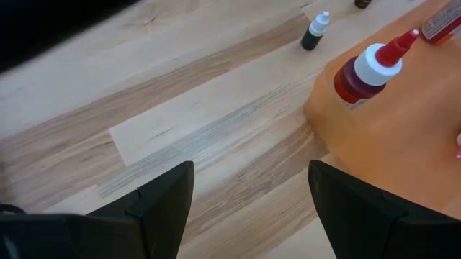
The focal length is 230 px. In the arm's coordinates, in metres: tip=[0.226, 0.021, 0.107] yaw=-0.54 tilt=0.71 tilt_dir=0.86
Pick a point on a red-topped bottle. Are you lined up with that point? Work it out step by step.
Red-topped bottle: at (364, 72)
Spot straight below the gripper: (224, 194)
Offset right in the picture ≈ 0.096 m
Offset up in the picture ≈ 0.085 m
Picture right, in the arm's axes = (cos(yaw), sin(yaw)) = (cos(-0.54), sin(-0.54)) = (0.858, -0.514)
Picture up, in the arm's axes = (-sin(yaw), cos(yaw)) = (0.514, 0.858)
Move = offset right × picture right + offset up × picture up = 0.096 × (0.858, -0.514) + 0.085 × (0.514, 0.858) = (0.126, 0.024) m
New position = tip + move = (0.226, 0.021) + (0.126, 0.024) = (0.352, 0.045) m
Distance to move = √(0.126² + 0.024²) = 0.128 m
Lined up (within 0.02 m)? 0.128 ≥ 0.02, so no
